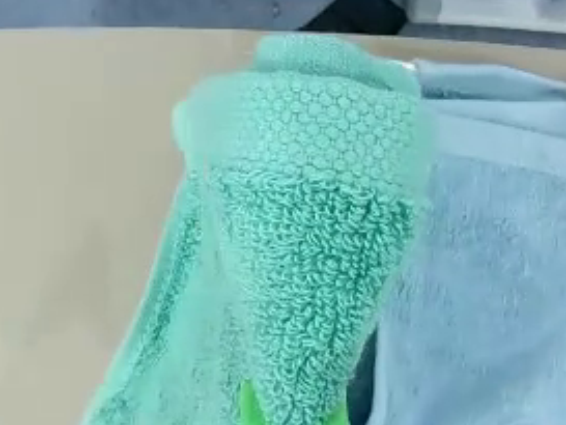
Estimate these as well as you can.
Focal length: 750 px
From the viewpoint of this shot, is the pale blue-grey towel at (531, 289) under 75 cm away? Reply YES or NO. YES.
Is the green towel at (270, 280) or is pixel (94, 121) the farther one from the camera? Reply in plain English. That would be pixel (94, 121).
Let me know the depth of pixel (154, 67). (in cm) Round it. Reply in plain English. The depth is 36 cm.
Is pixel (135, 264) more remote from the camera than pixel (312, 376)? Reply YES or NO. YES.
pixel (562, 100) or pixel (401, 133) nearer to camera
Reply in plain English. Going with pixel (401, 133).
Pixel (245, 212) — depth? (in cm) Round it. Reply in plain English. Around 12 cm.
